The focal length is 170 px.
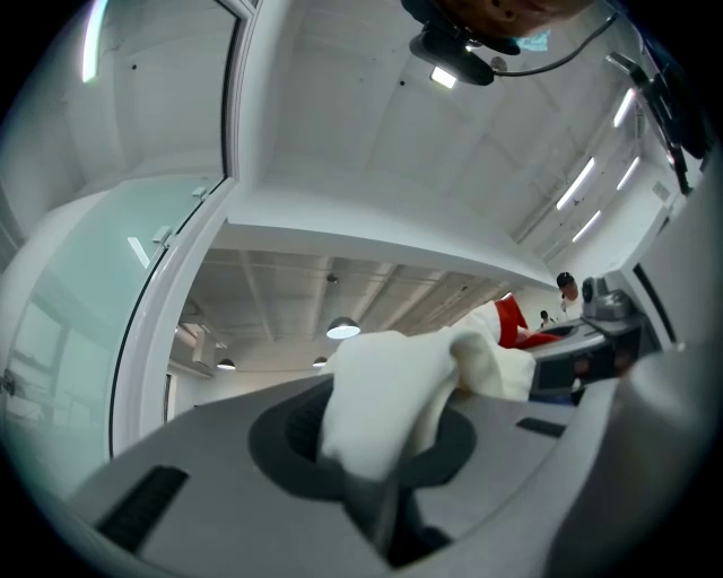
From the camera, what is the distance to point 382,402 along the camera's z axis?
7.4 cm

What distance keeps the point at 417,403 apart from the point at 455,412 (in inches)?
0.70

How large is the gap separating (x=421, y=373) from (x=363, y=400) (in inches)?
1.29

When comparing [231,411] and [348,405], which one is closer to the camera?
[231,411]

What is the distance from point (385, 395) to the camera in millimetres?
76

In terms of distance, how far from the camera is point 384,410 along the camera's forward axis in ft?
0.232

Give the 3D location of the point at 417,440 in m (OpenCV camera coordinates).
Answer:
(0.027, 0.074, 0.065)

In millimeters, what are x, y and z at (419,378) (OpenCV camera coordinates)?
(28, 45, 76)

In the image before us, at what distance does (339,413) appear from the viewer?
77 mm

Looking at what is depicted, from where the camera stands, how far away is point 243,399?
6.0 centimetres

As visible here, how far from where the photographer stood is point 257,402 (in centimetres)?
6.0

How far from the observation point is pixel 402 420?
0.065 m

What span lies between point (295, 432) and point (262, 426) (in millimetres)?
20

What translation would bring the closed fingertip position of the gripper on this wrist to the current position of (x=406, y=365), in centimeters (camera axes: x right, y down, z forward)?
(1.5, -1.3, -2.6)

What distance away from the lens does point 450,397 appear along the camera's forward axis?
0.074 metres

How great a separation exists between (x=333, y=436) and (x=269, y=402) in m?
0.036

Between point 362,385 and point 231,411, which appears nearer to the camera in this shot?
point 231,411

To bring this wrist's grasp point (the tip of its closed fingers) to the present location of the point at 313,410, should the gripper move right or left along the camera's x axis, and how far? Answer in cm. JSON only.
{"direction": "left", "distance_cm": 3.3}

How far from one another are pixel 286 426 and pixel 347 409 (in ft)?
0.106

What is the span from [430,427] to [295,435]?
0.209 ft

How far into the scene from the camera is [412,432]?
0.066 m

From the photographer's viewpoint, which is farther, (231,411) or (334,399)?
(334,399)

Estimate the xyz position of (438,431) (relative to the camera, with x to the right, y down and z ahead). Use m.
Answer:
(0.037, 0.070, 0.064)

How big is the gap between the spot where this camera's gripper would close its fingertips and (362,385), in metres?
0.027
